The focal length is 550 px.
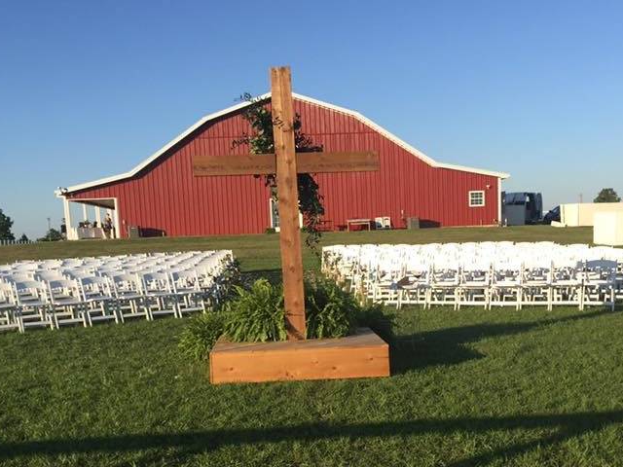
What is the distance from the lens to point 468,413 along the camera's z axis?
14.3 ft

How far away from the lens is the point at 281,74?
5656 mm

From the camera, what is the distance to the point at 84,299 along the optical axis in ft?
30.7

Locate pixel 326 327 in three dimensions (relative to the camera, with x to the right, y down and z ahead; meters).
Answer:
(0.16, 0.99, 5.79)

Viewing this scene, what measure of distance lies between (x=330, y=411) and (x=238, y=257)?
1807 centimetres

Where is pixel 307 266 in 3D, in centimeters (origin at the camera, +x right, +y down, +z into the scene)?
(-14, 104, 1737)

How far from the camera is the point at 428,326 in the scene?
8.09m

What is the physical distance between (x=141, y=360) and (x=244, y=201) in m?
26.3

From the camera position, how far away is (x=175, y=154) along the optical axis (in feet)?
106

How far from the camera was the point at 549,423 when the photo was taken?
4.13 m

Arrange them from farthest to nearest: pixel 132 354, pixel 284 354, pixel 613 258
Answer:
pixel 613 258, pixel 132 354, pixel 284 354

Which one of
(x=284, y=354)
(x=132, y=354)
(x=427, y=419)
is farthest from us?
(x=132, y=354)

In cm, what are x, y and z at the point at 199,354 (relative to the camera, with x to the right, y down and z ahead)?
(-125, 135, 610)

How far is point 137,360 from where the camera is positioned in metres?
6.50

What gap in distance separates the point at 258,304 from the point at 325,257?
28.6ft

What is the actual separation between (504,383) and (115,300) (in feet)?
22.3

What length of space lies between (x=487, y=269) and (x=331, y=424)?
21.3 feet

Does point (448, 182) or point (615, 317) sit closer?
point (615, 317)

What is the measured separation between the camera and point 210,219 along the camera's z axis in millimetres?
32552

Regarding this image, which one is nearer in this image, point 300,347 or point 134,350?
point 300,347

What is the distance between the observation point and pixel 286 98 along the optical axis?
563 cm

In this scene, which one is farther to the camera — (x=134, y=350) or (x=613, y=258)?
(x=613, y=258)

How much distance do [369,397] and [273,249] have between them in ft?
65.2
